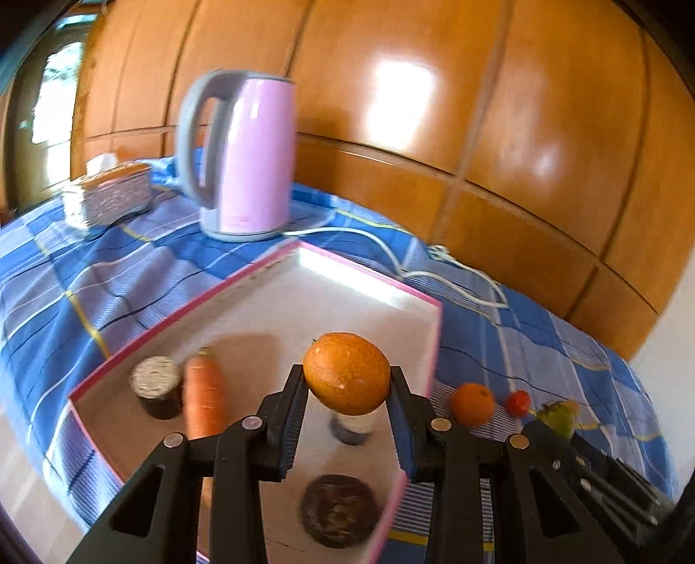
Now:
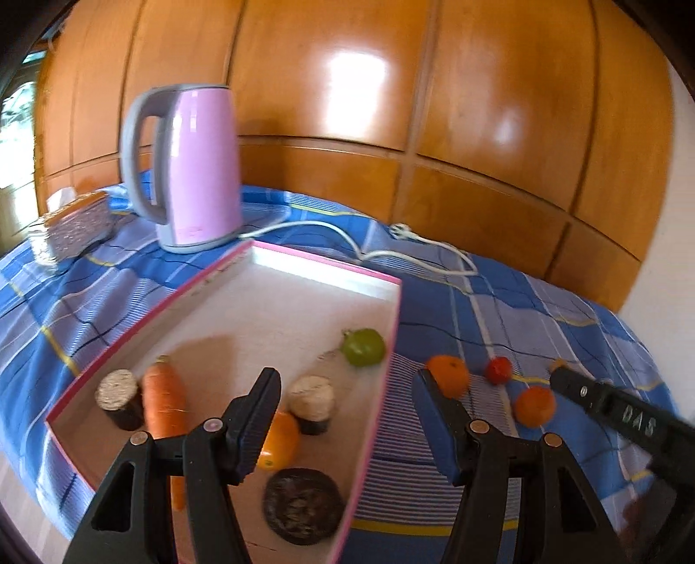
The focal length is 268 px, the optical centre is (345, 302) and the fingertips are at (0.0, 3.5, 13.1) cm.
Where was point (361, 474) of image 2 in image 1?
[398, 488]
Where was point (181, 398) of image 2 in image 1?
[224, 394]
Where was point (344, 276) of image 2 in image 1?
[387, 291]
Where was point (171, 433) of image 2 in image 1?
[211, 431]
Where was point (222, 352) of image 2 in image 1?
[265, 350]
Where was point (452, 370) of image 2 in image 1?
[482, 398]
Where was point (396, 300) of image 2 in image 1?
[435, 323]
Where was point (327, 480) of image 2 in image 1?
[366, 490]
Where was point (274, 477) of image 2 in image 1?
[316, 481]
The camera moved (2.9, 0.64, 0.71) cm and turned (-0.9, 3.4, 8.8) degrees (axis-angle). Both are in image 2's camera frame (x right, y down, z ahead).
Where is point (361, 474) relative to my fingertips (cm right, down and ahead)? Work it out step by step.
Match in image 1: (398, 488)
Lens distortion: too large to triangulate
Depth by eye ~ 11.7 cm
Right of the camera ~ 0.8 cm
Down from the camera ~ 8.9 cm
Offset = (right, down, depth) - fingertips = (0.8, 8.9, 11.7) - (0.0, 3.5, 13.1) = (0.8, 5.4, -1.4) cm
Would the fingertips close on that exact spot? no
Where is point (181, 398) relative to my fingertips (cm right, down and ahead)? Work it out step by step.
Match in image 1: (224, 394)
Lens distortion: too large to triangulate
Depth by eye ~ 13.7 cm
Right of the camera ~ -10.2 cm
Down from the camera ~ 6.0 cm
Offset = (right, down, depth) - fingertips = (-10.2, 6.0, 13.7) - (0.0, 3.5, 13.1) = (-10.2, 2.5, 0.6) cm
Would the fingertips close on that exact spot? no
